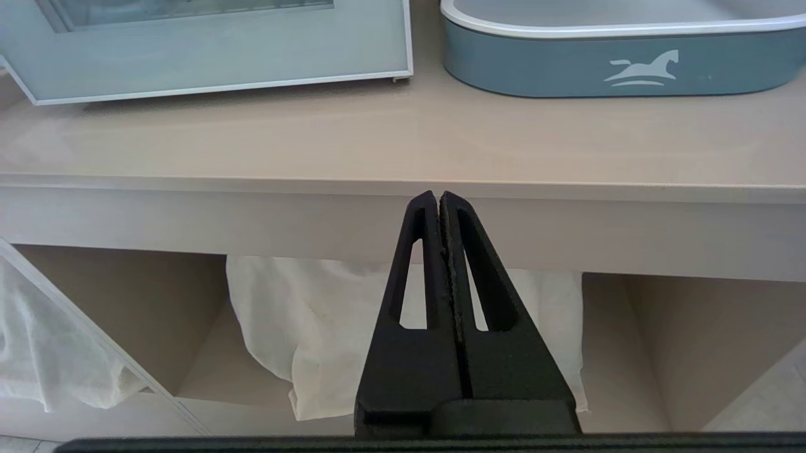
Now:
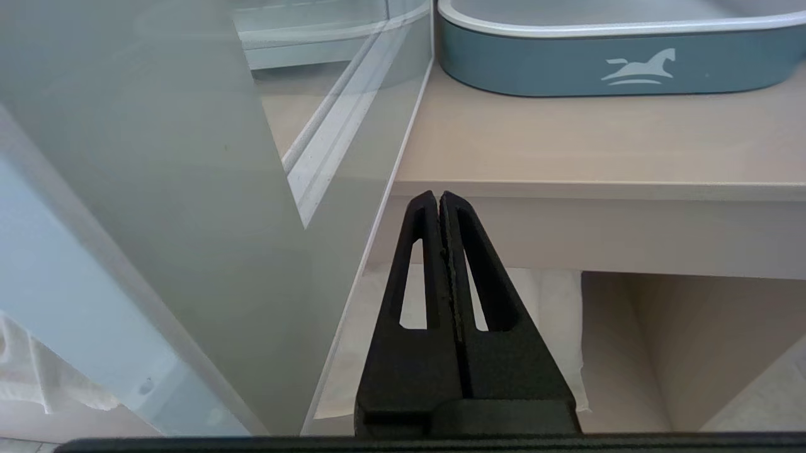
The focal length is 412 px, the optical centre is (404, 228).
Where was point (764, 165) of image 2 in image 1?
[767, 167]
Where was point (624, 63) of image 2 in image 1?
[628, 64]
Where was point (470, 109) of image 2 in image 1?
[472, 110]
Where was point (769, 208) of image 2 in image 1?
[772, 210]
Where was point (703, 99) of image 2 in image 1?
[706, 100]
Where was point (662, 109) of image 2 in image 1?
[664, 111]
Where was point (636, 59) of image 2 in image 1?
[639, 60]
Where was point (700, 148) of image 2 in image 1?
[703, 150]
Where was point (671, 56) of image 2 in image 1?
[674, 58]
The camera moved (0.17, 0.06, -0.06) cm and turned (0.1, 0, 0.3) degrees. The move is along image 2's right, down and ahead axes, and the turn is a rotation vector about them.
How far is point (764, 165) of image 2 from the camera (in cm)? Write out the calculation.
Match in image 1: (767, 167)
Lens distortion: small
Without the rotation = (767, 167) rotated by (-0.1, 0, -0.3) degrees = (767, 166)
Disparity in x = 767 − 764 = 3 px, too small to triangulate
Depth ≈ 27.8 cm
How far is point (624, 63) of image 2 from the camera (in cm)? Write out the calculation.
Match in image 1: (628, 64)
Lens distortion: small
Without the rotation = (628, 64) rotated by (-0.1, 0, -0.3) degrees = (627, 64)
Disparity in x = 627 − 624 = 3 px, too small to triangulate
Depth ≈ 33.6 cm
